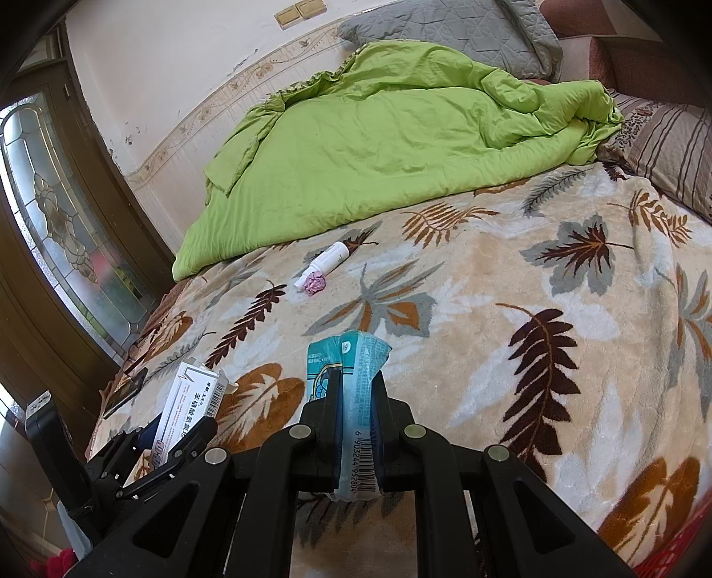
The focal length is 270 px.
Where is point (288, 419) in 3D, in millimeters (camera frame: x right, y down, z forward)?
(-55, 99, 223)

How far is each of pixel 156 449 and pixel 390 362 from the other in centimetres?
22.8

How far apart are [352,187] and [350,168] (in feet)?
0.20

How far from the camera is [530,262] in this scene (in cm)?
24.3

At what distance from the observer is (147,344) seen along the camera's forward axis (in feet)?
1.74

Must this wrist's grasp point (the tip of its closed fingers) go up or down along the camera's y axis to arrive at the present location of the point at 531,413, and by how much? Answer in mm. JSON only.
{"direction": "down", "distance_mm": 32}

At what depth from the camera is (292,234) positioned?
1.873 ft

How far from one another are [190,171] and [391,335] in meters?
1.15

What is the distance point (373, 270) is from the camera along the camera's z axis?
0.35 metres

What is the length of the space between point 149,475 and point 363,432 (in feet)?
0.53

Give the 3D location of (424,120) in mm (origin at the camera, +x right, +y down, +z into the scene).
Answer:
(164, -417, 490)

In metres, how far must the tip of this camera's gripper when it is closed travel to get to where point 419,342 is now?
0.12

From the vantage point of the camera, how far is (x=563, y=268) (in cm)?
21.4

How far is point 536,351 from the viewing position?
168 millimetres

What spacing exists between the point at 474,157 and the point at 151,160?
4.240 ft

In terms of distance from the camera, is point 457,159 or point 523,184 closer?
point 523,184

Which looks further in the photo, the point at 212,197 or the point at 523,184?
the point at 212,197

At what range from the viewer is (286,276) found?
45.8 centimetres

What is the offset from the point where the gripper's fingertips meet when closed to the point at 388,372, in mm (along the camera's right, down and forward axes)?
(30, 17, 90)

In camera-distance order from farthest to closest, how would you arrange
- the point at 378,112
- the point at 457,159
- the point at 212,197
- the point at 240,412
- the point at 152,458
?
the point at 212,197 → the point at 378,112 → the point at 457,159 → the point at 240,412 → the point at 152,458

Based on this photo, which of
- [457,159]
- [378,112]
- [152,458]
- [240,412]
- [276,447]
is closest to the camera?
[276,447]

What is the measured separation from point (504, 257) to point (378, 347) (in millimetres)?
230

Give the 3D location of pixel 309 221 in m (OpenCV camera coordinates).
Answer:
(-0.087, -0.180, 0.546)

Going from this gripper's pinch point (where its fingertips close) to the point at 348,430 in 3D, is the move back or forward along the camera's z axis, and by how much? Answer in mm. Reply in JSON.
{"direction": "back", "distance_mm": 36}

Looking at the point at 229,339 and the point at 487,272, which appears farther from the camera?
the point at 229,339

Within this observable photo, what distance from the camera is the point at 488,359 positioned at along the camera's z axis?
0.19 meters

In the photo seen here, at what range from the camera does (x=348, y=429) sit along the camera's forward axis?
9.4cm
